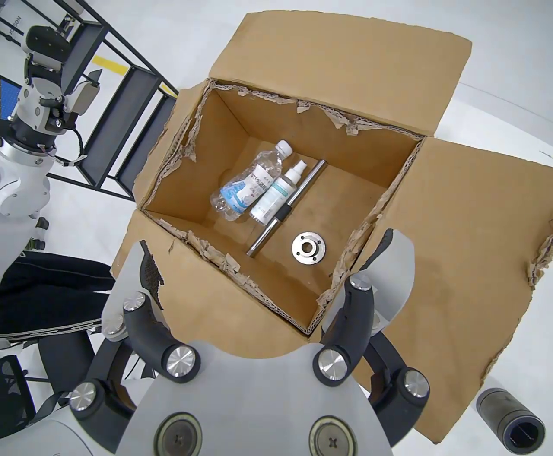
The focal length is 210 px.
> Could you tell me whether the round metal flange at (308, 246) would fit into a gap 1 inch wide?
No.
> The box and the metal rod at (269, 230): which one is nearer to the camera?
The box.
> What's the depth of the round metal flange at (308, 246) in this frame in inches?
14.4 inches.
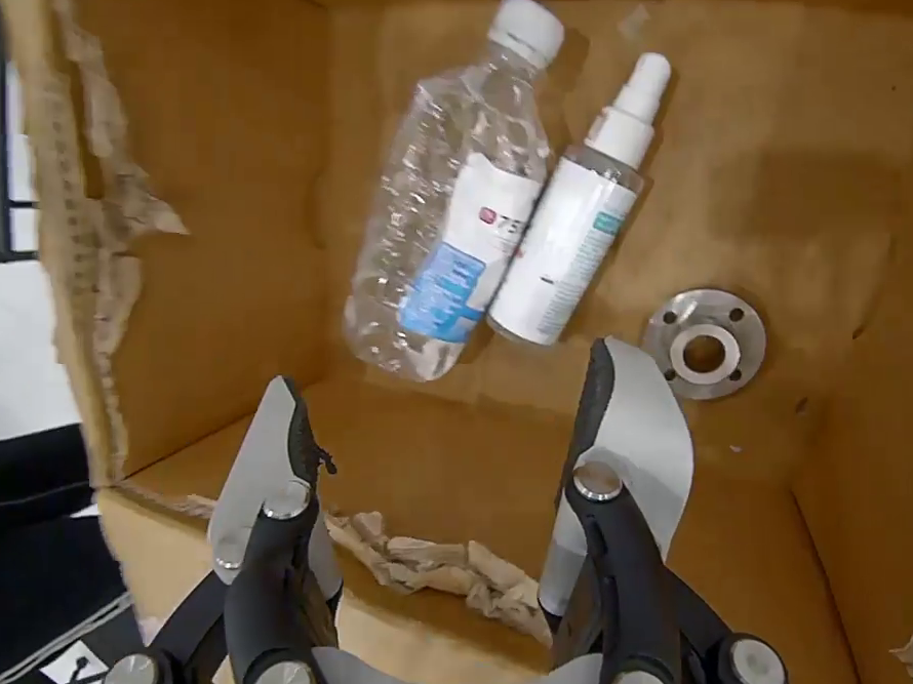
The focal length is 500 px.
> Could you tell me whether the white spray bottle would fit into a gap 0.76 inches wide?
No.
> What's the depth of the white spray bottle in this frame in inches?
8.6 inches.
